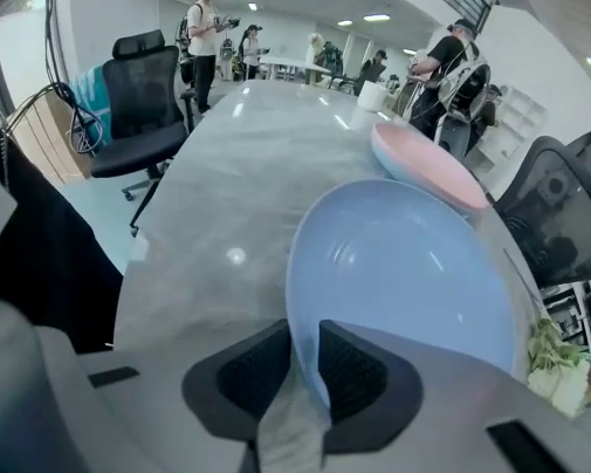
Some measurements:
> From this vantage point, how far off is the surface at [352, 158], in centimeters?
26.7 cm.
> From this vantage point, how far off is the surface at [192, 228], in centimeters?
15.2 cm.
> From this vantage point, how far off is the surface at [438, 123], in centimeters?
91.2 cm.
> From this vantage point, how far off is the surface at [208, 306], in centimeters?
11.8 cm.
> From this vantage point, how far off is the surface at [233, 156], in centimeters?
22.4 cm.
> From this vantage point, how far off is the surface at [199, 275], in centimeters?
13.0 cm.
